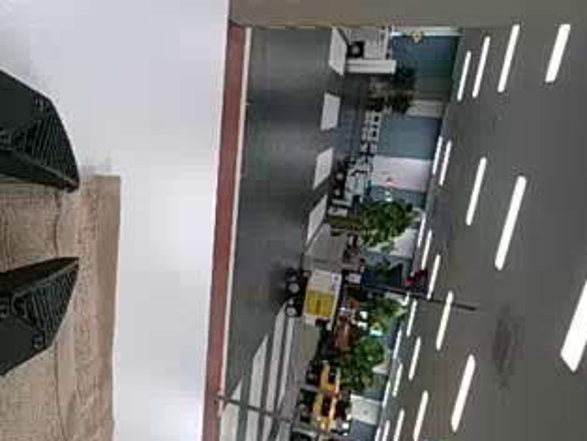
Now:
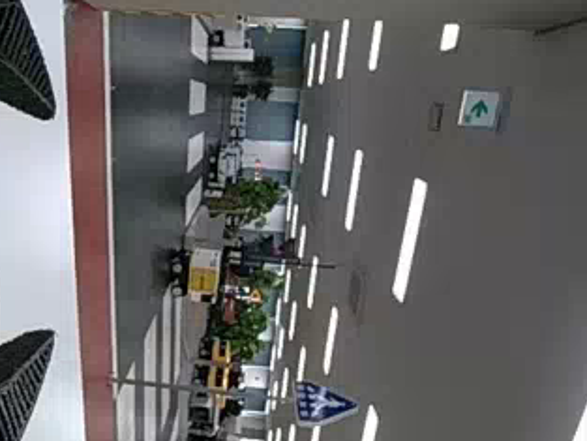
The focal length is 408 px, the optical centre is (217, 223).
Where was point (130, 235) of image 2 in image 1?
[250, 251]
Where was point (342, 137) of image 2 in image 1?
[497, 161]
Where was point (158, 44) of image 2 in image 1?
[296, 57]
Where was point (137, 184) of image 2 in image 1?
[262, 200]
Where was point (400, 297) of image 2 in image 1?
[571, 365]
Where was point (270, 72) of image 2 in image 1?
[412, 84]
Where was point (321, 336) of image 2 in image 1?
[451, 385]
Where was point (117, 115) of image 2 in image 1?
[249, 130]
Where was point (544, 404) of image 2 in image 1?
out of view
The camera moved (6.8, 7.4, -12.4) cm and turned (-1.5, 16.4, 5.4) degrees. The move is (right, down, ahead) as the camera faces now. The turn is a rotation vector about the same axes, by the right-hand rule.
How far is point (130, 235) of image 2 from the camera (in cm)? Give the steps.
Same point in image 1: (250, 251)
Lens distortion: small
Corrected for the turn = (250, 251) rotated by (1.5, -16.4, -5.4) degrees = (134, 243)
Parallax in y = 243 - 235 = 8 px, too small to triangulate
Depth ≈ 381.0 cm
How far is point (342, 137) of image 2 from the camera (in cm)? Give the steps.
Same point in image 1: (497, 161)
Lens distortion: small
Corrected for the turn = (497, 161) rotated by (1.5, -16.4, -5.4) degrees = (345, 141)
Parallax in y = 141 - 137 = 4 px, too small to triangulate
Depth ≈ 751.2 cm
